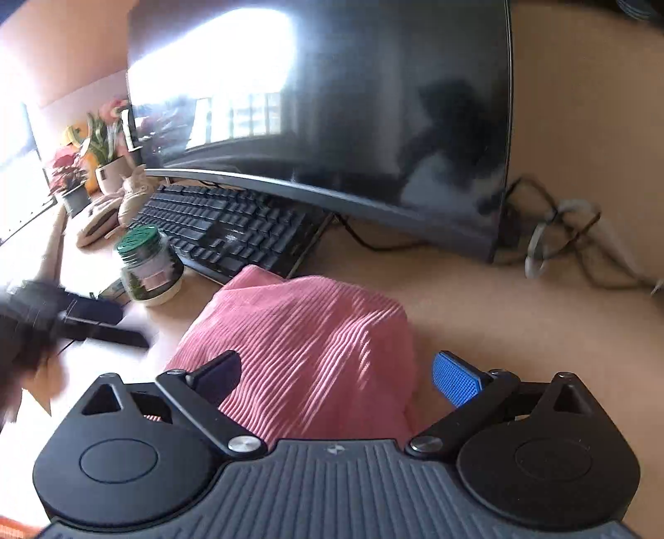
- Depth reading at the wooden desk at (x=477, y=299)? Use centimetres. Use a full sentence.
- From where the picture was taken, the wooden desk at (x=477, y=299) is about 25.2 centimetres away.
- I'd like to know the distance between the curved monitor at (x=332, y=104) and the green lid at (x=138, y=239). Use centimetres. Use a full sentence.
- The distance separating the curved monitor at (x=332, y=104) and the green lid at (x=138, y=239) is roughly 23.9 centimetres.
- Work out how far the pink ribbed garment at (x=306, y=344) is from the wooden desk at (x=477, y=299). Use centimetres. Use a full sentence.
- The segment joining the pink ribbed garment at (x=306, y=344) and the wooden desk at (x=477, y=299) has a length of 17.1 centimetres.
